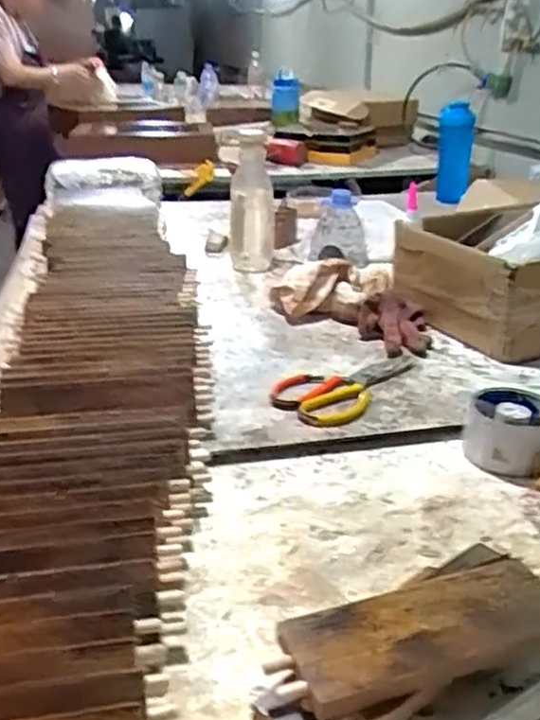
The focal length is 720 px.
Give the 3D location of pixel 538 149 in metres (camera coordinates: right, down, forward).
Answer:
(0.863, -0.678, 2.316)

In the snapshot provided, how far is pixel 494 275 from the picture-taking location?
0.874 m

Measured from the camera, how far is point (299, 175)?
2494 millimetres

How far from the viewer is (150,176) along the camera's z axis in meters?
1.703

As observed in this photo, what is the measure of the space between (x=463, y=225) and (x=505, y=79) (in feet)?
4.231

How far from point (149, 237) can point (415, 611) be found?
87.8cm

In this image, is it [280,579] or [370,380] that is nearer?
[280,579]

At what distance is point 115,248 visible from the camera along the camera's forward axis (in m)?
1.162

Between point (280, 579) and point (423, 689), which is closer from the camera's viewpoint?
point (423, 689)

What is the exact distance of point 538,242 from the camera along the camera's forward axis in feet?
2.922

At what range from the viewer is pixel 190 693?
1.460 ft

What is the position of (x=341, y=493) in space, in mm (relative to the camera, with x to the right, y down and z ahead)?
(67, 124, 662)

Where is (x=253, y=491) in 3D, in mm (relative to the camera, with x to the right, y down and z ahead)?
(-15, 123, 662)

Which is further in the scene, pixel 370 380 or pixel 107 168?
pixel 107 168

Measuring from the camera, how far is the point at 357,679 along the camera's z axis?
1.312ft

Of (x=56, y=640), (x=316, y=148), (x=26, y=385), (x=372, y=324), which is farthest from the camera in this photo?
(x=316, y=148)

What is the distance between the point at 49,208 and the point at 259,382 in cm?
92.0

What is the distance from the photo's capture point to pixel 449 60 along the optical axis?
2583mm

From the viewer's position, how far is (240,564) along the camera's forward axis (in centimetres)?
56.0

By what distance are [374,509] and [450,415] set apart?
181mm

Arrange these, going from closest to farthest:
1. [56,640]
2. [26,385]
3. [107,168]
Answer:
[56,640], [26,385], [107,168]

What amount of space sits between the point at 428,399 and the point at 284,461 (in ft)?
0.651

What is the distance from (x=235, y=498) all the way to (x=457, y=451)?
0.799 ft
